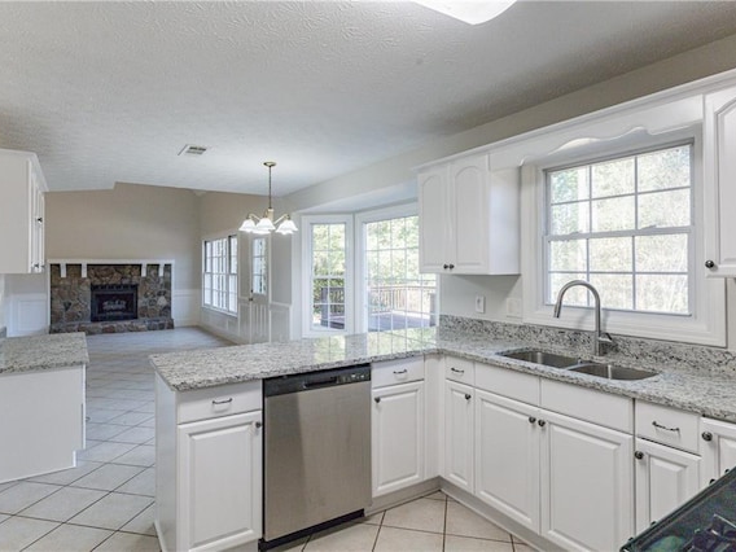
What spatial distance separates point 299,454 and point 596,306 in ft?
5.65

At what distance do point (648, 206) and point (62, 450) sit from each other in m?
3.96

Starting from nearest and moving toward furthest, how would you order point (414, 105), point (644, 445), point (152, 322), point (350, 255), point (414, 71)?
point (644, 445)
point (414, 71)
point (414, 105)
point (350, 255)
point (152, 322)

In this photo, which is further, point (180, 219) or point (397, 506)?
point (180, 219)

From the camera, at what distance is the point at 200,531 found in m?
1.91

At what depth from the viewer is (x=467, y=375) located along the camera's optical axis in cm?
250

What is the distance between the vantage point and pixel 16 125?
2980 mm

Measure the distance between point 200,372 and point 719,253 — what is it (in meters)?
2.23

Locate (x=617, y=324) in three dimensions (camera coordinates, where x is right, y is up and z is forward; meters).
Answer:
(1.34, -0.26, 2.40)

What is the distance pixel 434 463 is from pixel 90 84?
289 cm

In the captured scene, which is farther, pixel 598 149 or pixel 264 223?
pixel 264 223

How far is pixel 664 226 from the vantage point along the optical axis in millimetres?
2281

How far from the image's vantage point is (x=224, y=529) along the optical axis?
6.46 ft

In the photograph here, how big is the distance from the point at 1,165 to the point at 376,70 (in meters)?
2.39

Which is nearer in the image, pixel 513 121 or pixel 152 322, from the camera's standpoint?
pixel 513 121

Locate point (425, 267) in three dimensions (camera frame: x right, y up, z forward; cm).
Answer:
(42, 6, 321)

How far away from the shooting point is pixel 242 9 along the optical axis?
5.58 ft

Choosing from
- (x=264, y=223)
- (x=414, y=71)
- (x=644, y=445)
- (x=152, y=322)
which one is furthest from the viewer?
(x=152, y=322)

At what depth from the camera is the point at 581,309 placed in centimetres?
262

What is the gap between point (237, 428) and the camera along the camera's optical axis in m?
2.00

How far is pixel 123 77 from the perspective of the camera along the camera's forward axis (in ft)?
7.47

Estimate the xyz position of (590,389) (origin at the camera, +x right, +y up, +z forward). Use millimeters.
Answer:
(942, -481, 1890)

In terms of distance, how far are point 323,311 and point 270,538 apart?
149 inches
